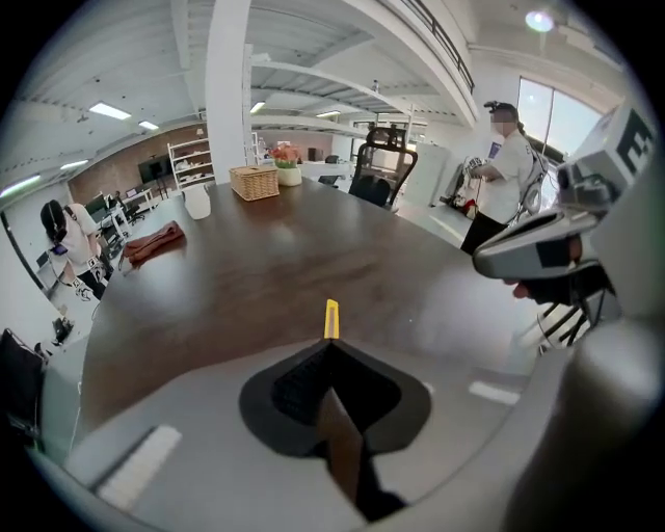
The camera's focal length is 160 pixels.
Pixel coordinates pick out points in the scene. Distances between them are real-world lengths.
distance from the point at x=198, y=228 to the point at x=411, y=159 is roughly 120.0 centimeters
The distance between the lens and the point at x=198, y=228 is 33.3 centimeters.
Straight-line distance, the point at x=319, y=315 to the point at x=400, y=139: 127.8 centimeters.
